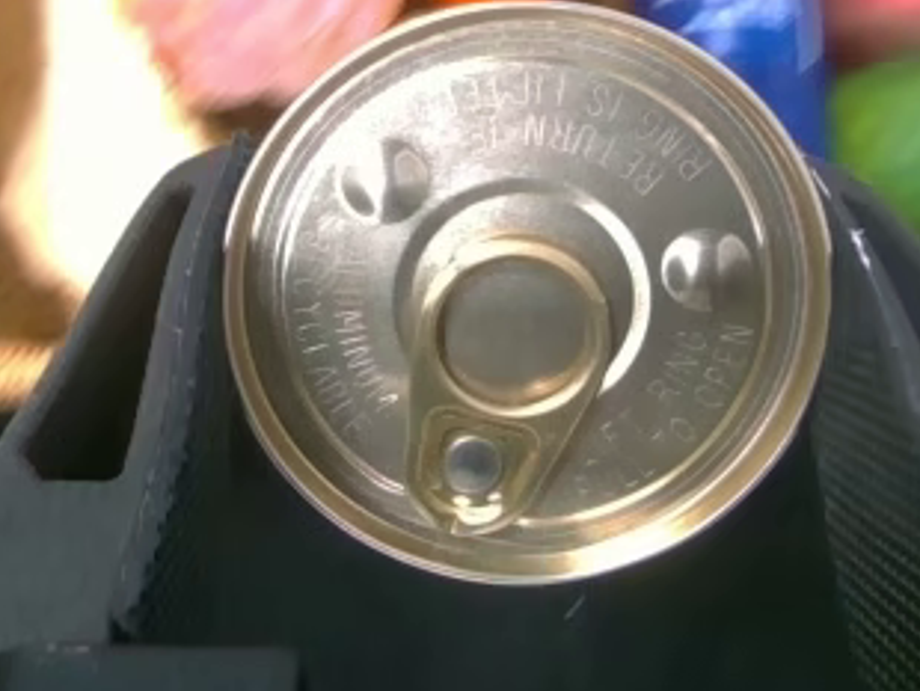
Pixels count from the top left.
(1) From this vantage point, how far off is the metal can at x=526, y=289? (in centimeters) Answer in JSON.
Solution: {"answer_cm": 10.1}
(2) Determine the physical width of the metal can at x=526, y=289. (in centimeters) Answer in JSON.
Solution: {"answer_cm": 6.6}
